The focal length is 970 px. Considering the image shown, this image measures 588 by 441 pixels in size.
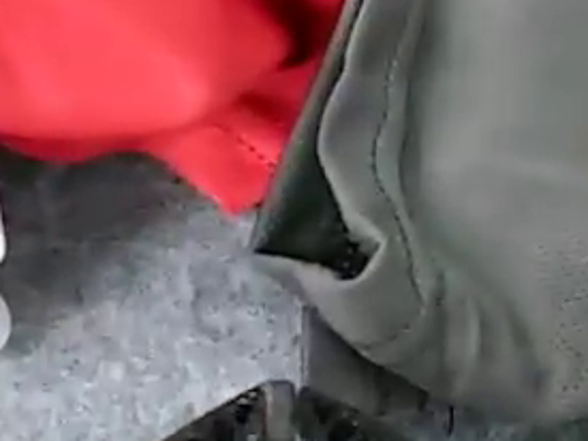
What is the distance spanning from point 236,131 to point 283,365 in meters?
0.041

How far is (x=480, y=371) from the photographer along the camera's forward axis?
142 mm

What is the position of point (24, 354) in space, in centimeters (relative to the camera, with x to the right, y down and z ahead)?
(-4.6, 2.3, 16.7)

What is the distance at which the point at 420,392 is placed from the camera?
16.0 cm

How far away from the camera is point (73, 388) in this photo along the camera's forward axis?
16.6 cm

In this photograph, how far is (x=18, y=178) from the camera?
0.573ft

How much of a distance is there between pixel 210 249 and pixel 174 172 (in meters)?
0.016

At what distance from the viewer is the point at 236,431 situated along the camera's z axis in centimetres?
12.0

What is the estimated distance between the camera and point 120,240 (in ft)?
0.564

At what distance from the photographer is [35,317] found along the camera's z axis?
0.168m

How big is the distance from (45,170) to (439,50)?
72mm

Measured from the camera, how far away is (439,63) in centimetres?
15.7

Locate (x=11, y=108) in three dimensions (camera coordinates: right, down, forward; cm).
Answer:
(-4.0, -1.6, 14.1)

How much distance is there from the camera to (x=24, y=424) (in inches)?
6.46

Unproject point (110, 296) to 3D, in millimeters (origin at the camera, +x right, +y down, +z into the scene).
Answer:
(-32, 13, 169)

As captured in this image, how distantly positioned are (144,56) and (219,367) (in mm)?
57
